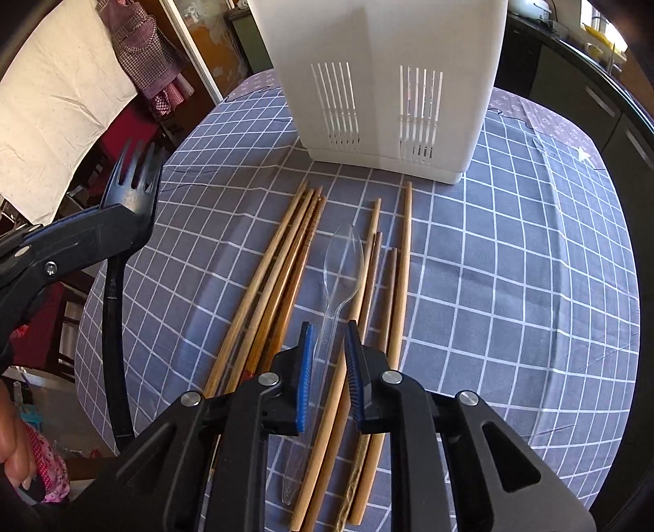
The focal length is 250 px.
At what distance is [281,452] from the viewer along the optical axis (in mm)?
125

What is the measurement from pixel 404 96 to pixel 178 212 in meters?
0.23

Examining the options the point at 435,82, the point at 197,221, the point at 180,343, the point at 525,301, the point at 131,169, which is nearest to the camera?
the point at 131,169

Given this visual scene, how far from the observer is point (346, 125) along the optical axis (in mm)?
158

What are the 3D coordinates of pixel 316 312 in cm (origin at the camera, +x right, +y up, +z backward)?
(-0.6, -2.6, -15.8)

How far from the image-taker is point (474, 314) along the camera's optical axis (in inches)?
5.40

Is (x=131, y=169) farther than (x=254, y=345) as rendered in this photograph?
No

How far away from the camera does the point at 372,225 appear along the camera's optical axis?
0.17m

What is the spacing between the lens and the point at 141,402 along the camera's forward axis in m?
0.15

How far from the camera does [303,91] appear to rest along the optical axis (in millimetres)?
138

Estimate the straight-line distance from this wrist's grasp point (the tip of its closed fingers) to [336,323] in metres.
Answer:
0.02

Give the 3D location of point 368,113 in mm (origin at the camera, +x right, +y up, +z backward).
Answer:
(28, 103, -141)

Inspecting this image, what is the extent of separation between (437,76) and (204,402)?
7.05 inches

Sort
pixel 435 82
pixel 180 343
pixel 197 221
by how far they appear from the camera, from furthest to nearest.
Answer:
1. pixel 197 221
2. pixel 180 343
3. pixel 435 82

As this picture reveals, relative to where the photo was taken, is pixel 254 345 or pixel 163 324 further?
pixel 163 324

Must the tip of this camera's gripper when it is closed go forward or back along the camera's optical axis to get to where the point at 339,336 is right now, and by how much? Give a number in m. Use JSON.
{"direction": "forward", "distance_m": 0.020}

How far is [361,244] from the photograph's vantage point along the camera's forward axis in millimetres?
169

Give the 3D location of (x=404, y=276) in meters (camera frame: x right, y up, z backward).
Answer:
(0.049, -0.004, -0.151)

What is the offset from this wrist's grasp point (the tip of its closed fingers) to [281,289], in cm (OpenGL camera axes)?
(-3.0, 2.4, -3.5)

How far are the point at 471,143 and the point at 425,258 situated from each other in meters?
0.09

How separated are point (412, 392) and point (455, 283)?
0.334 ft

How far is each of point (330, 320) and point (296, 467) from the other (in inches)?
3.91

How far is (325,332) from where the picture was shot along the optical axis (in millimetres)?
151

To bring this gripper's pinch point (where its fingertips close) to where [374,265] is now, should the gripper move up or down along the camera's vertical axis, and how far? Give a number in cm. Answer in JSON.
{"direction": "up", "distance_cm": 3.9}

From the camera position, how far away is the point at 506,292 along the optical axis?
0.449 feet

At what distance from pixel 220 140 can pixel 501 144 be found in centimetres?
31.8

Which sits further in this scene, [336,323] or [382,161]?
[382,161]
